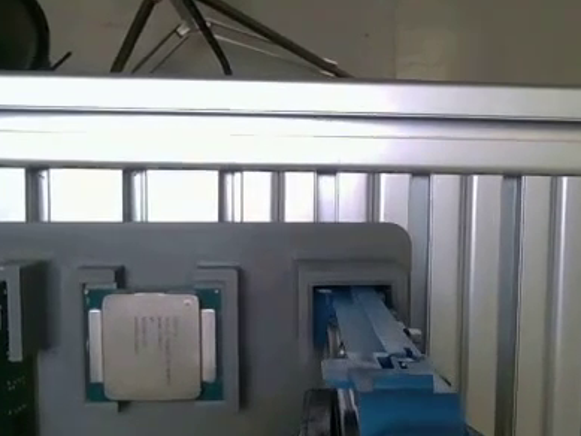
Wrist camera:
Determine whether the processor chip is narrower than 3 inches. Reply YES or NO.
YES
